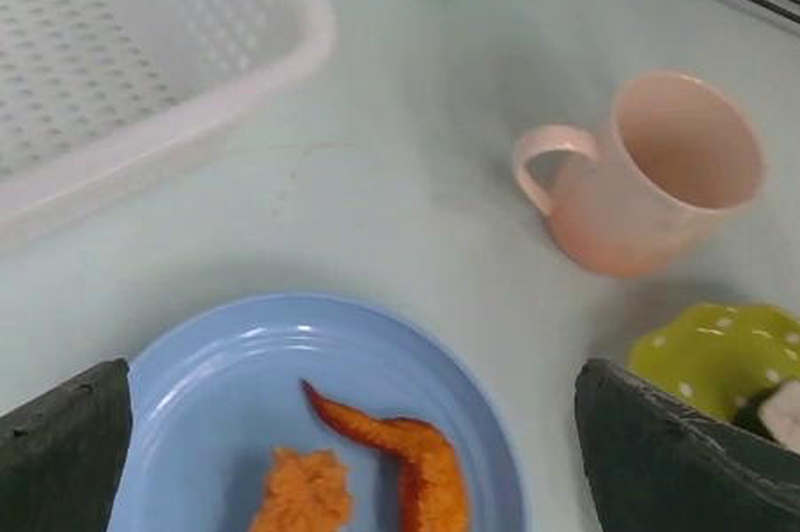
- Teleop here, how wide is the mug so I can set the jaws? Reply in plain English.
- Maybe 8.1 cm.
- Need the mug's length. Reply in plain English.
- My estimate is 11.5 cm.
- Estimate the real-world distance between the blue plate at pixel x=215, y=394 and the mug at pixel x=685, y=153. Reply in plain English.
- roughly 28.5 cm
